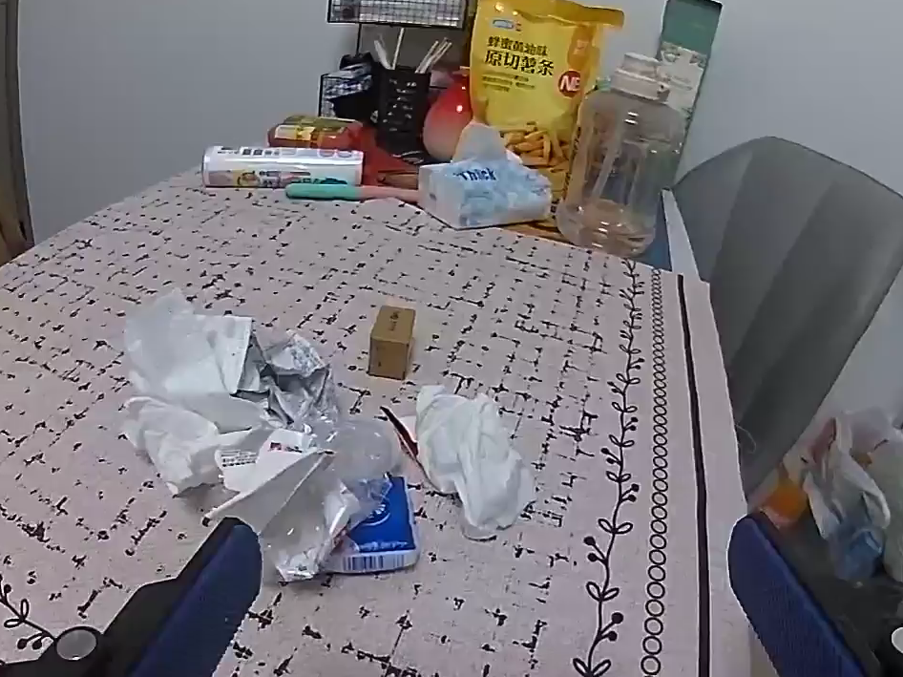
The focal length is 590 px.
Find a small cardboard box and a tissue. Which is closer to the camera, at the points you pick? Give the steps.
Small cardboard box: pixel (394, 325), depth: about 39.8 cm
Tissue: pixel (469, 454), depth: about 29.9 cm
Comparison: 29.9 < 39.8
Closer: tissue
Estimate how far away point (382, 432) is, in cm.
30.1
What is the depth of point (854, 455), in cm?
104.9
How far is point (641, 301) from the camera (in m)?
0.57
